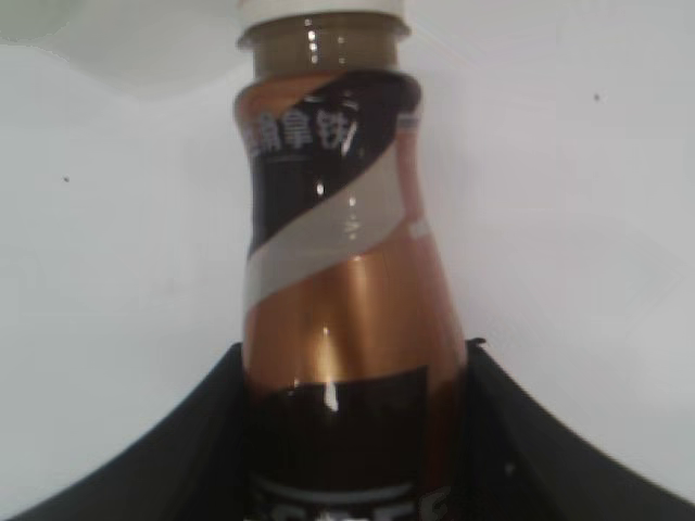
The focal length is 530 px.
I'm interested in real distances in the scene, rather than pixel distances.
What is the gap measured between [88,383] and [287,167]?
0.149m

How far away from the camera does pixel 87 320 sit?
19.8cm

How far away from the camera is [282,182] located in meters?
0.099

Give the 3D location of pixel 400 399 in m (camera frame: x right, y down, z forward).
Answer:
(0.009, 0.027, 0.093)

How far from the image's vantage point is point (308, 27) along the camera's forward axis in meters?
0.096

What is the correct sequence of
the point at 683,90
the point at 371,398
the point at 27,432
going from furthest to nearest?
the point at 27,432
the point at 683,90
the point at 371,398

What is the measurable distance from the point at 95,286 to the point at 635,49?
20.4 centimetres

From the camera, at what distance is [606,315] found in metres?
0.185

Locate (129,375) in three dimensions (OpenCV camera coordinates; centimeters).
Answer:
(-8.1, 4.9, 19.9)

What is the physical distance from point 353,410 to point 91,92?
0.157 meters

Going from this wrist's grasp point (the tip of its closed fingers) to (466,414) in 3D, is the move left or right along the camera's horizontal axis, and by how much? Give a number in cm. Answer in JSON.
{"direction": "right", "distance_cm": 2.1}

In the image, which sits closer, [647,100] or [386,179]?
[386,179]

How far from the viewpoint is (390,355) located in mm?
94

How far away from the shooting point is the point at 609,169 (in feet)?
0.594

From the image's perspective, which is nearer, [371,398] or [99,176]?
[371,398]

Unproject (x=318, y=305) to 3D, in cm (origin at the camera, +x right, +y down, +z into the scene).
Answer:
(-0.5, 1.1, 9.5)

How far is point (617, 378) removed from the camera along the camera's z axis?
187 mm

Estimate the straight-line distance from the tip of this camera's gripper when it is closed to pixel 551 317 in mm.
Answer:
95

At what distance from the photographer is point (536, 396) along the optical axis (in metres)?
0.189

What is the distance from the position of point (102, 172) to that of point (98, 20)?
52 mm

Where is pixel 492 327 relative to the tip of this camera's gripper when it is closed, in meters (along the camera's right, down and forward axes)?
(0.048, -0.002, 0.067)

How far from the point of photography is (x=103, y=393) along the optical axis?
0.657 feet

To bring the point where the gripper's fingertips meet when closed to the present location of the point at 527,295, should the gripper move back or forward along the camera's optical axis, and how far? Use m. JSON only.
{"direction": "forward", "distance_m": 0.066}

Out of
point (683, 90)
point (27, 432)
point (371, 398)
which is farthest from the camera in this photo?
point (27, 432)

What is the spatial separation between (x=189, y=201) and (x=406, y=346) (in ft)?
0.399

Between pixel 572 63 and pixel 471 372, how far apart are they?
124 millimetres

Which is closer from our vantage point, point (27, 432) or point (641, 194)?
point (641, 194)
